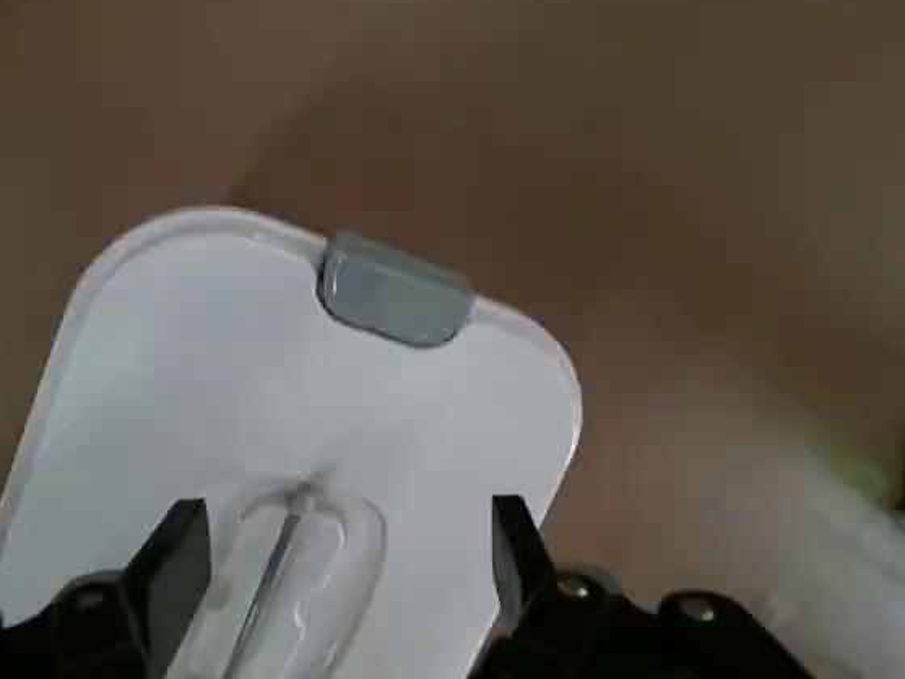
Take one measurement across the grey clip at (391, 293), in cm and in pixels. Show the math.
True size ≈ 6.7 cm
Endpoints: (319, 269), (467, 319)
Size in pixels = √((467 − 319)² + (319 − 269)²) = 156 px
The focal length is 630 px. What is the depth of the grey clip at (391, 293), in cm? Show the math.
Depth = focal length × true size ÷ size in pixels = 630 × 6.7 ÷ 156 = 27.1 cm
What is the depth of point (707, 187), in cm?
44.3
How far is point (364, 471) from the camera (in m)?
0.290
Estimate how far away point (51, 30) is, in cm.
32.9
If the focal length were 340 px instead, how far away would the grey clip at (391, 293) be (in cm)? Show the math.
Depth = focal length × true size ÷ size in pixels = 340 × 6.7 ÷ 156 = 14.6 cm
